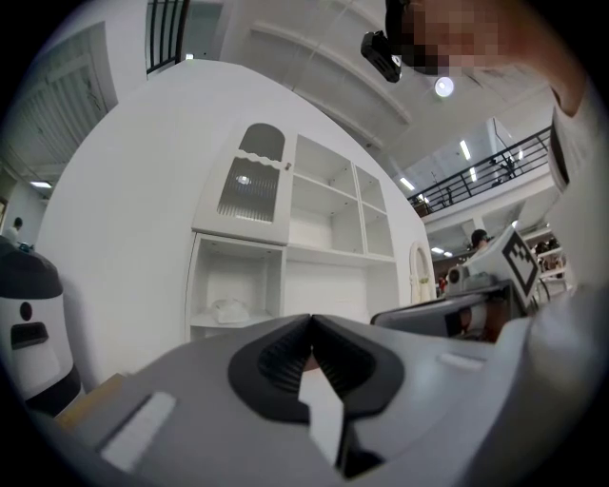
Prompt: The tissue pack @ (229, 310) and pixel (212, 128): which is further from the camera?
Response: I'd go with pixel (212, 128).

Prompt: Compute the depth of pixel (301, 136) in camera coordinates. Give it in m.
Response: It's roughly 0.688 m from the lens.

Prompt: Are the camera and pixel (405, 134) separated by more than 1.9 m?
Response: yes

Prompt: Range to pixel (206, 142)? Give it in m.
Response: About 0.630 m from the camera.

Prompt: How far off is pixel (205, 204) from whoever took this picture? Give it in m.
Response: 0.372 m or so.

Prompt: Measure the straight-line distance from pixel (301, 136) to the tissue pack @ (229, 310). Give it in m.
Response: I'd say 0.869 m.

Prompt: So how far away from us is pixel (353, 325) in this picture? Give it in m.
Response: Roughly 0.080 m from the viewpoint.

